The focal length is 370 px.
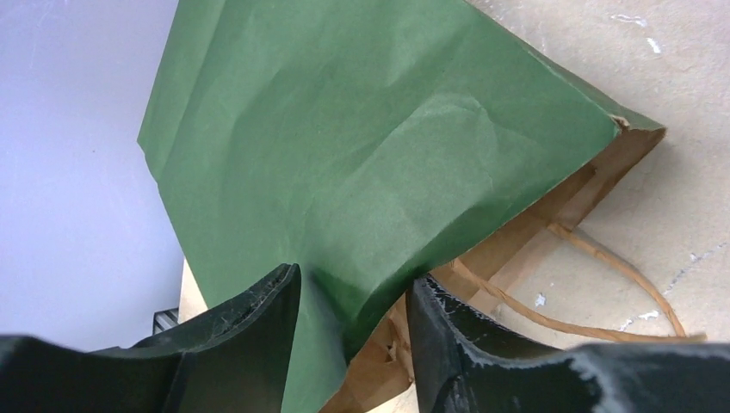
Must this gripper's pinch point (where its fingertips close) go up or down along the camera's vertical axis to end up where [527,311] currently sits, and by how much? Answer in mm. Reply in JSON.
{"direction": "down", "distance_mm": 40}

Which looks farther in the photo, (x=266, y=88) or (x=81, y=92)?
(x=81, y=92)

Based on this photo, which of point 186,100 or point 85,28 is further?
point 85,28

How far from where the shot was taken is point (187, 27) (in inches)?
9.19

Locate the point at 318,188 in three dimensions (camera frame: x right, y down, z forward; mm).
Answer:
(-22, -9, 162)

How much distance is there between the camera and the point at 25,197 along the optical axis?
14.48 inches

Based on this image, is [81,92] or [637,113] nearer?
[637,113]

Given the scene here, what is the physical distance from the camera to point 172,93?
252 mm

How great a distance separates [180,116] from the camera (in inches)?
9.72

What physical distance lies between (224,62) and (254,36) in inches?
1.18

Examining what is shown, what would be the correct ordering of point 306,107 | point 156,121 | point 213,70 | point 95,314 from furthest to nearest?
point 95,314 > point 156,121 > point 213,70 > point 306,107

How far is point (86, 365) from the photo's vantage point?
40 millimetres

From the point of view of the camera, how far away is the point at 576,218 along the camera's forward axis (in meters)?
0.209

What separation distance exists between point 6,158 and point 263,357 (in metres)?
0.415

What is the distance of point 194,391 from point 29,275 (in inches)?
18.64

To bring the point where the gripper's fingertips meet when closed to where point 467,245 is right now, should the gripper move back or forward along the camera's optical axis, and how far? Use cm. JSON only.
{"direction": "back", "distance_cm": 2.2}

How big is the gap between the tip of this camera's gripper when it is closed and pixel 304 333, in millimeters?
43

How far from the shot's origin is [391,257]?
0.440ft

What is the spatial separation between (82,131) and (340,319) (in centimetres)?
39.9

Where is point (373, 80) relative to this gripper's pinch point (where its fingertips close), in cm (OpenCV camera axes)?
(0.9, -7.6, 0.1)

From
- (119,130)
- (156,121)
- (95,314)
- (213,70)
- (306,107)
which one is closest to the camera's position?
(306,107)

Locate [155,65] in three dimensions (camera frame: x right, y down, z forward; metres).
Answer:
(-0.246, -0.165, 0.420)

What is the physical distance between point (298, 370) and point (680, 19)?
251 mm

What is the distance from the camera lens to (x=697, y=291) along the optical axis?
0.600 feet

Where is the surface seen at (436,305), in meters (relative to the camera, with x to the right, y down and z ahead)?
(0.018, 0.026, 0.101)

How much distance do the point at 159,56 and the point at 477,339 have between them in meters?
0.478

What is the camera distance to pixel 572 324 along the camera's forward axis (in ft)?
0.710
